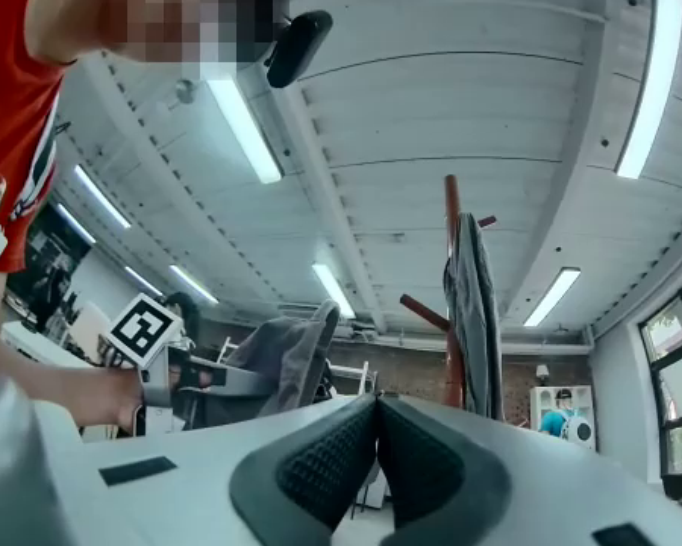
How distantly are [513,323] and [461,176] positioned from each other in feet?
9.15

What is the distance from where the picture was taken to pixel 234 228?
3004 mm

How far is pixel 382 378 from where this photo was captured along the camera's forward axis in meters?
3.93

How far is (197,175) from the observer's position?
2.40 meters

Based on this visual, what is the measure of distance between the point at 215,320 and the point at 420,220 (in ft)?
18.10

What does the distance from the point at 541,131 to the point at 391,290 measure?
255.7 centimetres

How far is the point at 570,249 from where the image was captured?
1667 millimetres

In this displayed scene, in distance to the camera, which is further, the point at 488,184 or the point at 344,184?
the point at 344,184

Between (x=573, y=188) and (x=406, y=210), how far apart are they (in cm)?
141.7

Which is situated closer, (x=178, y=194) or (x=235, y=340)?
(x=178, y=194)

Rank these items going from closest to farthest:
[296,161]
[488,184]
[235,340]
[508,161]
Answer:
1. [508,161]
2. [488,184]
3. [296,161]
4. [235,340]

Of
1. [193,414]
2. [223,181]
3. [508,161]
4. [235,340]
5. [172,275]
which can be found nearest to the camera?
[193,414]

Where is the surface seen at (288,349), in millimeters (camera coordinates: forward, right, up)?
(256, -61, -87)

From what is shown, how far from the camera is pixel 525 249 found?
1910 mm

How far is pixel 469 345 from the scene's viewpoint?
25.1 centimetres

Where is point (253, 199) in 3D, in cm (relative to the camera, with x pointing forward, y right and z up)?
(247.8, -98.6, 81.0)

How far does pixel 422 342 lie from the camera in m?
3.81

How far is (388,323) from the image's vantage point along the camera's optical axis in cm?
408.6

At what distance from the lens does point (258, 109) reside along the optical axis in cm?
163.2

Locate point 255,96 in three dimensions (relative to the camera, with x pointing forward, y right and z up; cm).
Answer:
(153.9, -72.7, 138.1)

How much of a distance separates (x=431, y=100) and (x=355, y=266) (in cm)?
194.1

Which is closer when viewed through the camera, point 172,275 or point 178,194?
point 178,194

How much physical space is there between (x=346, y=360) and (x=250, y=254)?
2642 mm
